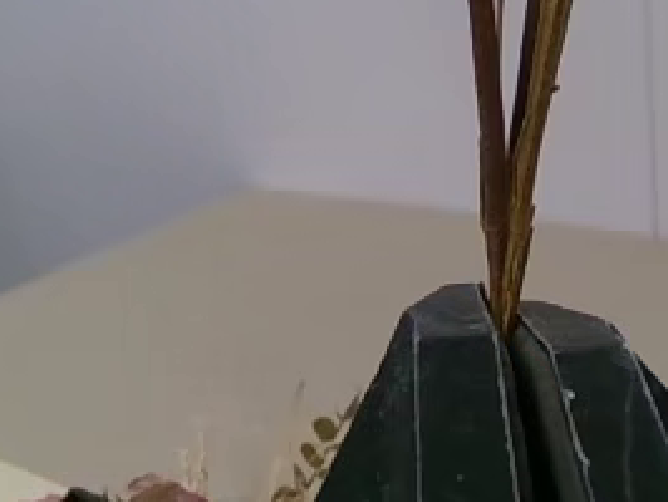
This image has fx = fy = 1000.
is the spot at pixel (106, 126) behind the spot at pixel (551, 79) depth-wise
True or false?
true

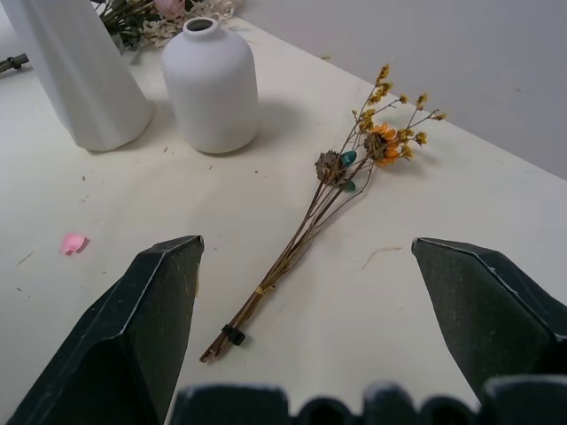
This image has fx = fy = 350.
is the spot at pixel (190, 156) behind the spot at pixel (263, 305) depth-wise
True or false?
true

